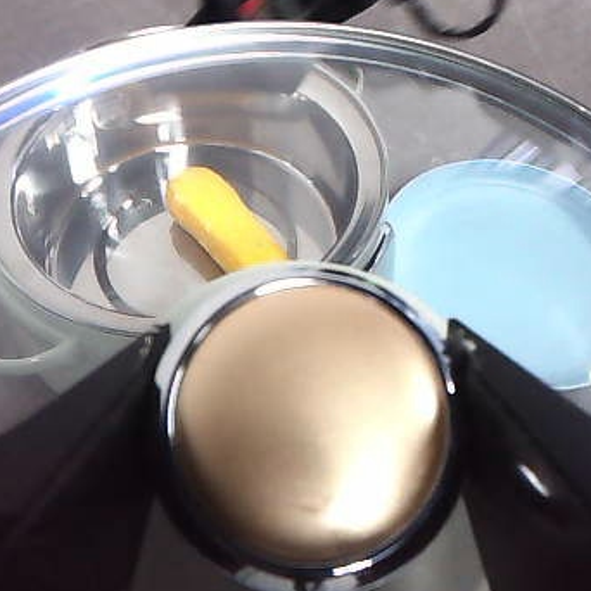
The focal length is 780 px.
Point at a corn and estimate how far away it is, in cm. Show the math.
Location: (208, 206)
Edges: (202, 244), (243, 204)
Size in the image = √((243 - 202)² + (244 - 204)²) = 57 px
True size ≈ 3.7 cm
Depth = focal length · true size / size in the image = 780 · 3.7 / 57 = 50.6 cm
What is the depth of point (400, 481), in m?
0.099
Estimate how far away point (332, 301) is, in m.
0.109
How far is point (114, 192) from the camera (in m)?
0.527
